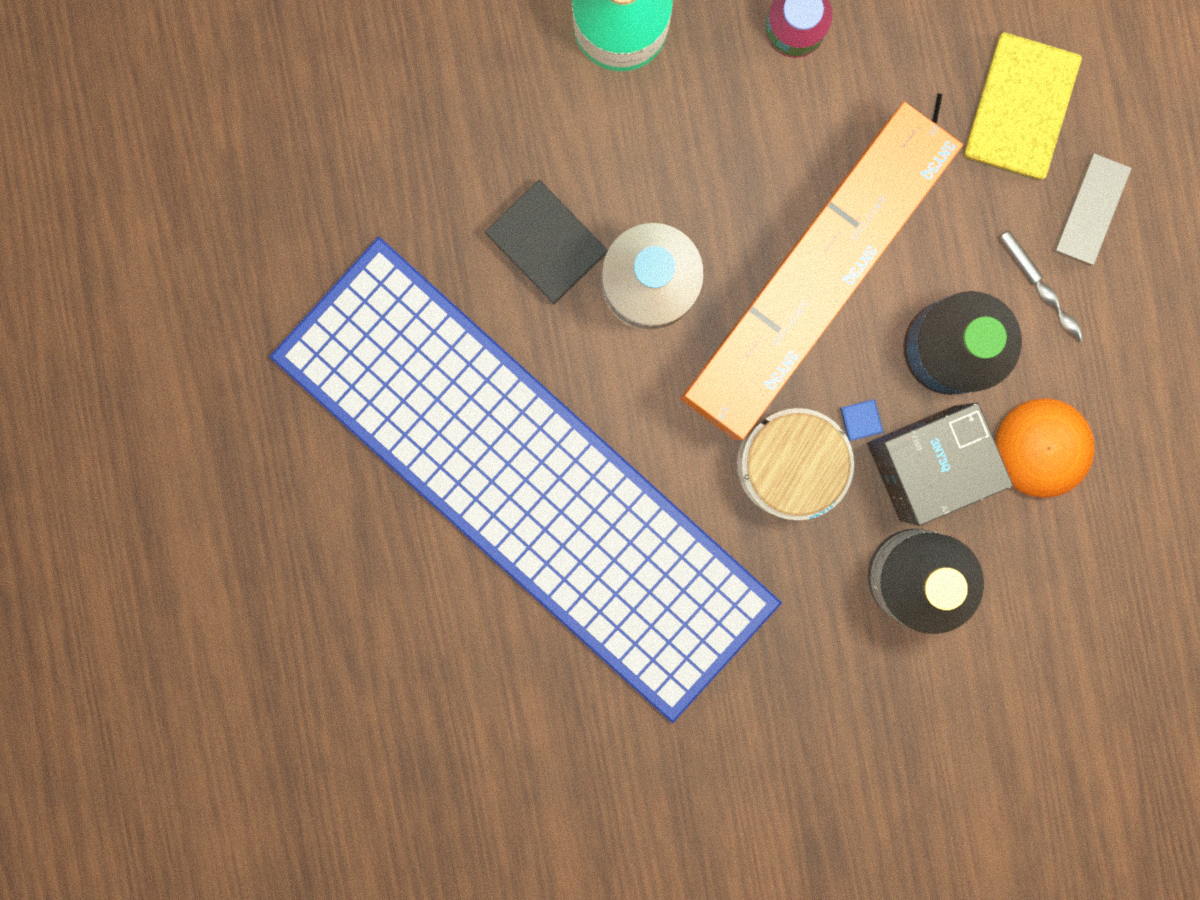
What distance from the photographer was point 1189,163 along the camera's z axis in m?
3.309

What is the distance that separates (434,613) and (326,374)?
0.209 m

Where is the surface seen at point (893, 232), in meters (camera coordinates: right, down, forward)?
(0.220, -0.163, 3.113)

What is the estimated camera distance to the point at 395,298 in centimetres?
329.5

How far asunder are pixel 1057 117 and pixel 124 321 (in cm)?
75.9

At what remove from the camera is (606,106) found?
3.309 m

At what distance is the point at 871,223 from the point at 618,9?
25.2cm

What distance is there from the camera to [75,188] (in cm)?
330.9

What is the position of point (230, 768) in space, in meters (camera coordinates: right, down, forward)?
(-0.295, 0.254, 3.310)

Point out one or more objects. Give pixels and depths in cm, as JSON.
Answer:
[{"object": "block", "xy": [861, 420], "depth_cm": 328.2}, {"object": "sponge", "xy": [1022, 106], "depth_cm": 328.0}]

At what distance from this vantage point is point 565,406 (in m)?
3.297

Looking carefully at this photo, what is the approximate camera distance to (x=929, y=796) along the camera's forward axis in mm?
3310

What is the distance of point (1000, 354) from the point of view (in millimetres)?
3084

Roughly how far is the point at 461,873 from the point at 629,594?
26.1 centimetres

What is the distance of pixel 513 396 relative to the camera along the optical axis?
129.63 inches
